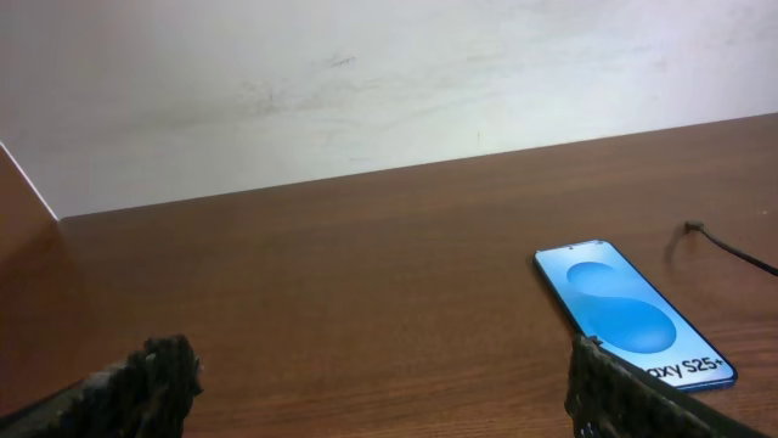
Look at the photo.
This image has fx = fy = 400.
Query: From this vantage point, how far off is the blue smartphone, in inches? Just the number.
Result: 12.6
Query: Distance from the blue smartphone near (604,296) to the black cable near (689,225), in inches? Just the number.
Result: 6.1
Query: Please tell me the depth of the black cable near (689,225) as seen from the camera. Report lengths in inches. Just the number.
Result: 15.4
